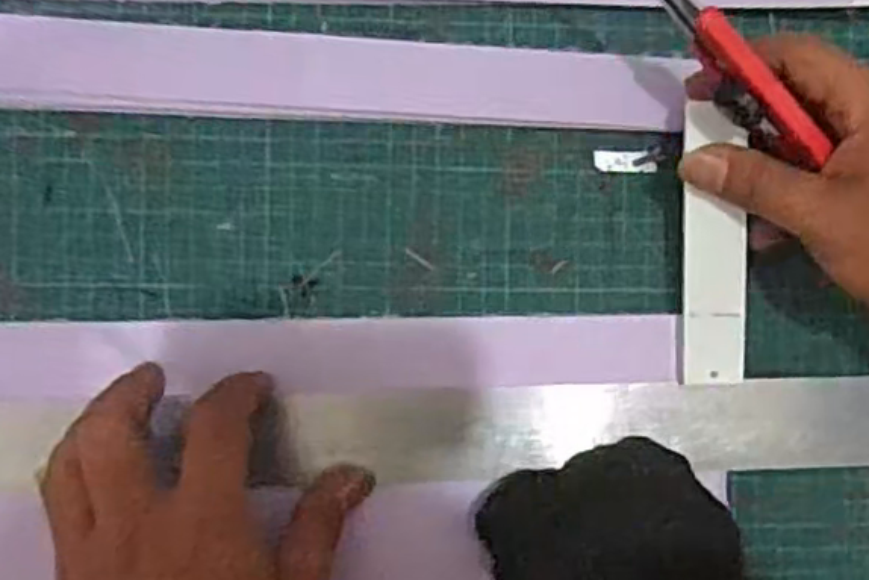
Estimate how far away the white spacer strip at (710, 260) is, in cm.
39.0
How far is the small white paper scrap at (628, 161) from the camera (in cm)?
41.3
